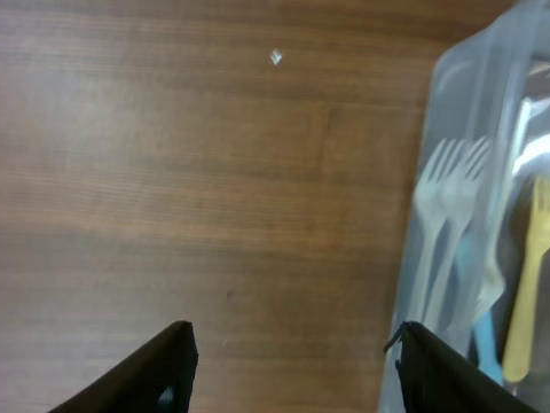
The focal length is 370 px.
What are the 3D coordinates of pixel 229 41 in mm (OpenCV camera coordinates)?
(-27, -101, 231)

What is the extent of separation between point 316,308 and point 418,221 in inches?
3.73

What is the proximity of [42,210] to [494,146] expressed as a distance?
0.30m

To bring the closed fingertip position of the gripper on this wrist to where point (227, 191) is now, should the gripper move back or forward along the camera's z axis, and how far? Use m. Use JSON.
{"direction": "forward", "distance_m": 0.153}

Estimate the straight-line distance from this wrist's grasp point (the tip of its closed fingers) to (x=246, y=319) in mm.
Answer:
178

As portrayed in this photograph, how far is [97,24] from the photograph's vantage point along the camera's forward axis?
22.8 centimetres

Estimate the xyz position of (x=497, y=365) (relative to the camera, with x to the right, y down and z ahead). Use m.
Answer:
(0.173, 0.124, 0.274)

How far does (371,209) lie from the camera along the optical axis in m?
0.25

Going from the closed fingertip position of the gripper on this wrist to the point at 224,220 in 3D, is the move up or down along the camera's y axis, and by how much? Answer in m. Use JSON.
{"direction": "up", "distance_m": 0.024}

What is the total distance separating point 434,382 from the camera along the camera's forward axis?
7.0 centimetres

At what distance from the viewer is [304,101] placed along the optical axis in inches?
9.40

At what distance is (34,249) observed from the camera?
0.825 ft

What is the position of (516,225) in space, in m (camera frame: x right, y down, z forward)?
(0.175, 0.014, 0.257)

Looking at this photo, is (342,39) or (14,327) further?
(14,327)

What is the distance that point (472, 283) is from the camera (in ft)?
0.86

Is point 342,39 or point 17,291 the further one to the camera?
point 17,291

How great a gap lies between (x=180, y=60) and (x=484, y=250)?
242 mm

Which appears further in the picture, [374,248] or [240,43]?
[374,248]

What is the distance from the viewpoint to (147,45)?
0.23 meters

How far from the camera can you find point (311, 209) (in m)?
0.25

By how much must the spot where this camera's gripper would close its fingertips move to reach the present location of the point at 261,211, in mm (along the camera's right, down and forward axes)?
(-14, -30, 156)

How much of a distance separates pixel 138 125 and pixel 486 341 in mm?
291

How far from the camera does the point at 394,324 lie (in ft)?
0.88

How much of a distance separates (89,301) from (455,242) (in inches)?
10.10

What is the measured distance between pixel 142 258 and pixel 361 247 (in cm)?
14.9
